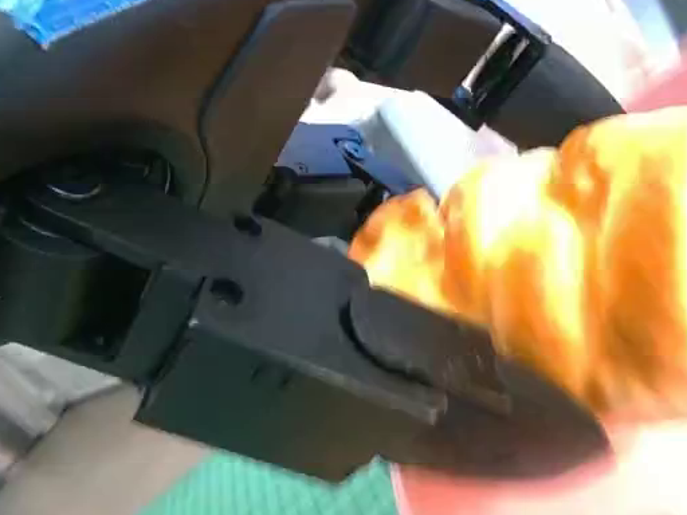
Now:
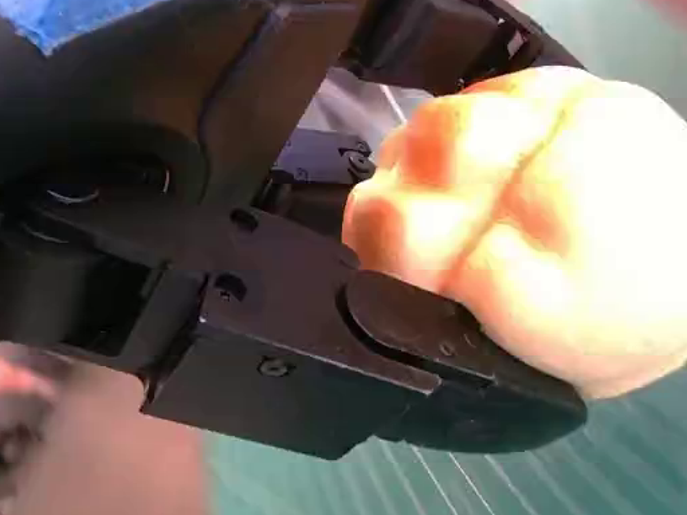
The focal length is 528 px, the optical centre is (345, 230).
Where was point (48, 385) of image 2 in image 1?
[8, 459]
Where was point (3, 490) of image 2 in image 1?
out of view
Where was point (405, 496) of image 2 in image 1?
out of view
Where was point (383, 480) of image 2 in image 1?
out of view
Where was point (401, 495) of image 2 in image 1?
out of view
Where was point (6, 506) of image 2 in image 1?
out of view
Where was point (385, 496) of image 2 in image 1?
out of view
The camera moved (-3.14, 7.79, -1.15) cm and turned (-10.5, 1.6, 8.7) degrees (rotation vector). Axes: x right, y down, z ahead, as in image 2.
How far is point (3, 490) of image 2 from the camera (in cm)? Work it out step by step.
In image 1: out of view, so can't triangulate
Depth by eye: about 235.4 cm
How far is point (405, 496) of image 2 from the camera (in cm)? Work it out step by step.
In image 1: out of view, so can't triangulate
Depth by eye: about 18.5 cm
